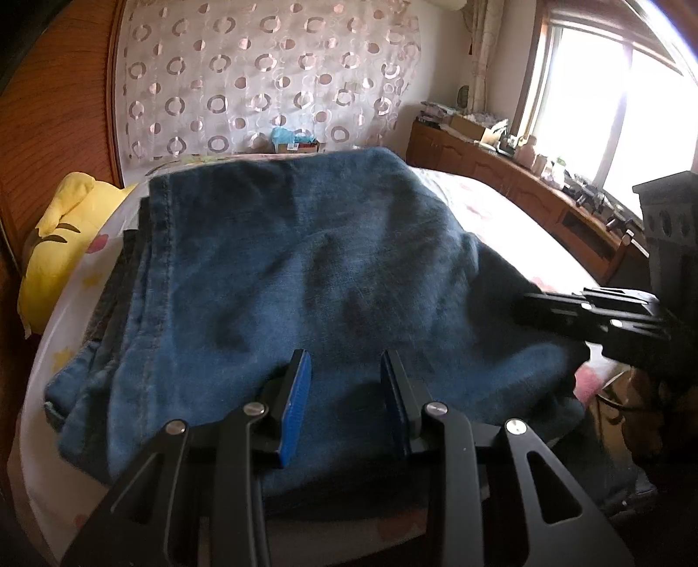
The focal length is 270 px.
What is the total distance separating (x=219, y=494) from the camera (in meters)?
0.043

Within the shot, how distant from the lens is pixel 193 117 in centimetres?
137.6

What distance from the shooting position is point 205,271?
14.6cm

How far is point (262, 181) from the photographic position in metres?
0.178

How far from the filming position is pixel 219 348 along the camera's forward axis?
4.49 inches

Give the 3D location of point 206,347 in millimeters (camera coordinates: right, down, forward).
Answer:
(-67, 28, 114)

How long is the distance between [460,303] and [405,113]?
2290 millimetres

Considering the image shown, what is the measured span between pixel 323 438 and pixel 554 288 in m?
0.308

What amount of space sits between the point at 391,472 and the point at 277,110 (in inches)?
82.87

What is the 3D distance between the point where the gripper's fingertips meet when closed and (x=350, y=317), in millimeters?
22

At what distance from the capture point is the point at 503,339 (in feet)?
0.457

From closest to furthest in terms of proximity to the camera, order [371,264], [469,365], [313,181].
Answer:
[469,365]
[371,264]
[313,181]

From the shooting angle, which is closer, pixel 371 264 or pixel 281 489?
pixel 281 489

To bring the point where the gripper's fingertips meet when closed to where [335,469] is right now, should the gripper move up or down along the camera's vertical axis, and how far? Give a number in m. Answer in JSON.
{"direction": "down", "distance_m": 0.036}

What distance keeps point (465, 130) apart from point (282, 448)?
2.053 meters

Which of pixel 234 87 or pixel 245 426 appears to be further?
pixel 234 87

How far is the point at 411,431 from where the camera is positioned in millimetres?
72

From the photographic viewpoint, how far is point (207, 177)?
0.544ft

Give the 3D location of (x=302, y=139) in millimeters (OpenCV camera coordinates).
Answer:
(-317, -1097, 1723)

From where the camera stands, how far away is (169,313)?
0.123 meters

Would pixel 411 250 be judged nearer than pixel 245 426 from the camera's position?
No

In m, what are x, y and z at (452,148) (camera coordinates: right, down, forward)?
(0.766, -1.015, 1.630)

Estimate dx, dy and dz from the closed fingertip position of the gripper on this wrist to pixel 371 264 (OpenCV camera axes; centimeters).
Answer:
(1.5, -5.0, 3.1)

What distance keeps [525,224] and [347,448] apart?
0.469m

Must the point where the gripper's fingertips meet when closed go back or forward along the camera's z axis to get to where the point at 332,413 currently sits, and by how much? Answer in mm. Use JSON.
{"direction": "back", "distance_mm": 24}

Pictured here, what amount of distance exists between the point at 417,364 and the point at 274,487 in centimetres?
8.8

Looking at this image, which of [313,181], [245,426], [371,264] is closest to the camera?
[245,426]
